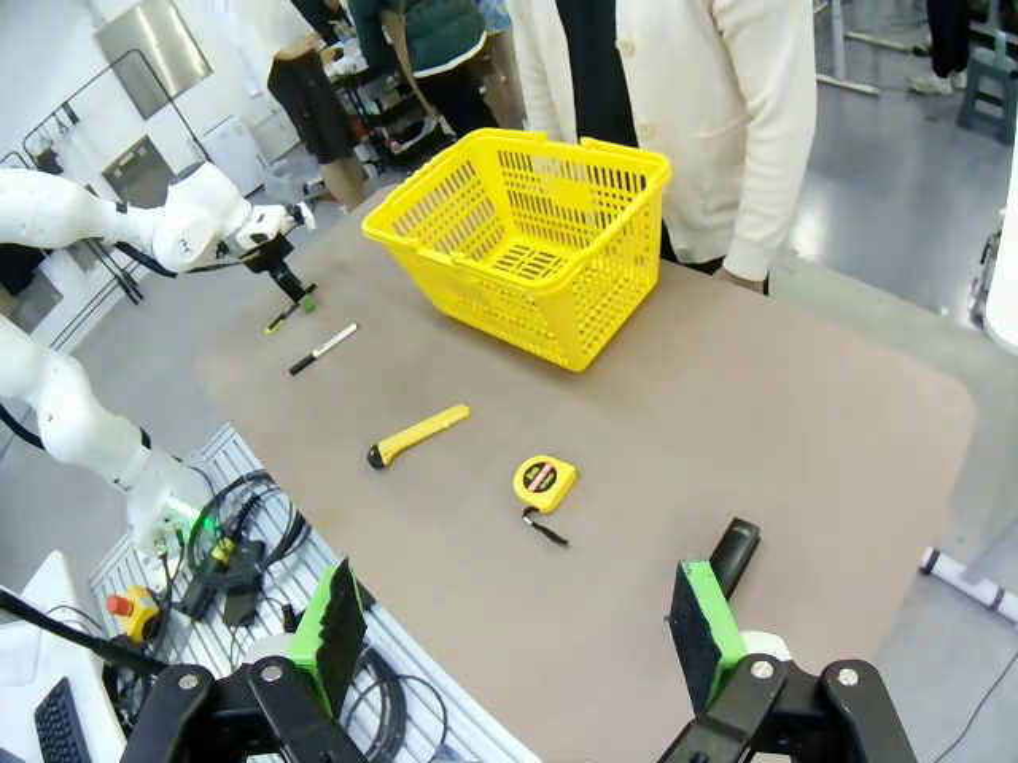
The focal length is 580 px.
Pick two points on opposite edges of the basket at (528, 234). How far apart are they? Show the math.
Actual size ≈ 27.5 cm
Edge pixels: (476, 326), (559, 144)
Apparent size = √((559 − 476)² + (326 − 144)²) = 200 px
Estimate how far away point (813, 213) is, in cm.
204.0
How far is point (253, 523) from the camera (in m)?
0.93
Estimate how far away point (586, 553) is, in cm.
57.9
